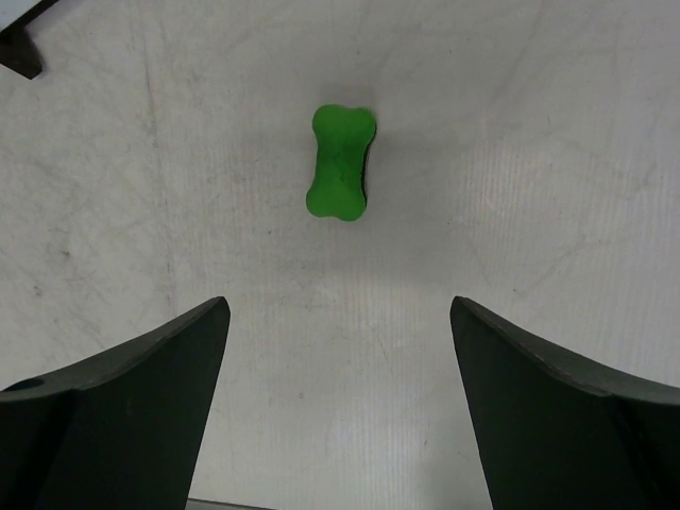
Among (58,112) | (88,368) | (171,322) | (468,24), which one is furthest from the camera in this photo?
(58,112)

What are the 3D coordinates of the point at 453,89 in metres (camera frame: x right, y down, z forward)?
(0.072, -0.112, 0.262)

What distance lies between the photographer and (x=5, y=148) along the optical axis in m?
0.328

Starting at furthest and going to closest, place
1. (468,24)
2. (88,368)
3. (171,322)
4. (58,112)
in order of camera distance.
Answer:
(58,112)
(468,24)
(171,322)
(88,368)

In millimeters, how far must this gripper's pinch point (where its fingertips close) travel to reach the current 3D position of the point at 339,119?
157

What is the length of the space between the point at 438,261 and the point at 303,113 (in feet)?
0.459

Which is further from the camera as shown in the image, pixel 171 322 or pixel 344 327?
pixel 344 327

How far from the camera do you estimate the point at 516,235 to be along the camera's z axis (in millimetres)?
280

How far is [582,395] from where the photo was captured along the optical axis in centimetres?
6.9

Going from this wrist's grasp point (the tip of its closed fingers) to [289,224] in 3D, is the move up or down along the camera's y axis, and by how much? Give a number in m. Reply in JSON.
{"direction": "up", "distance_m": 0.046}

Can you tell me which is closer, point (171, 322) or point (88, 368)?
point (88, 368)

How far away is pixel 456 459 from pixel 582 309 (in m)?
0.160

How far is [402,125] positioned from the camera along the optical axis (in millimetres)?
272

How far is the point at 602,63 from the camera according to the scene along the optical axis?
24.5cm

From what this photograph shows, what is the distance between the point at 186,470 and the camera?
0.111 meters

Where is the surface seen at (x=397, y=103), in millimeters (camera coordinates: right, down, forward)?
(37, -105, 269)

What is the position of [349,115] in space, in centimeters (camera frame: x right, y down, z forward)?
(0.5, -9.5, 26.1)

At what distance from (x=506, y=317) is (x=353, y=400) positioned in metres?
0.138

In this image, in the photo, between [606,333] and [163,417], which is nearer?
[163,417]

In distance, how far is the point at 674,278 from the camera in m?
0.272

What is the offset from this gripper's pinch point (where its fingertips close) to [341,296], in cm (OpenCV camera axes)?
(0.2, 0.8, 16.4)

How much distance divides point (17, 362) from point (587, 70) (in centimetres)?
51.8

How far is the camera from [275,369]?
0.341 m

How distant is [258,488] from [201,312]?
32.2 centimetres

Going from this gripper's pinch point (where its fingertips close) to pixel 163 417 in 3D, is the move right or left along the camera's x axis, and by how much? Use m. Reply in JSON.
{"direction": "left", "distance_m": 0.041}

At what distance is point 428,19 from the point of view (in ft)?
0.831

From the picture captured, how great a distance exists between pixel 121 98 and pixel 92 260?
135mm
